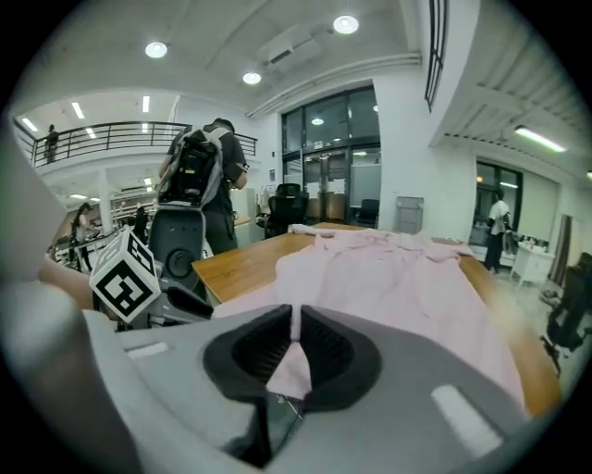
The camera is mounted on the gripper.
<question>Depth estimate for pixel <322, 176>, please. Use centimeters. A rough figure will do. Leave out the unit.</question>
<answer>437</answer>
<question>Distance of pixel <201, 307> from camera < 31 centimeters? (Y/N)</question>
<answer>Y.</answer>
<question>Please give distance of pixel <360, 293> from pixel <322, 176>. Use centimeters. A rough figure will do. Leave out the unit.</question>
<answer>466</answer>
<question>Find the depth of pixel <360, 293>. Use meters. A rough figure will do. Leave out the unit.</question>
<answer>0.29</answer>
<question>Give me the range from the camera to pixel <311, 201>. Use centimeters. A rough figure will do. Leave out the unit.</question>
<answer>484</answer>
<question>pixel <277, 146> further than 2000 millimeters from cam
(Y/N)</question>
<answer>Y.</answer>
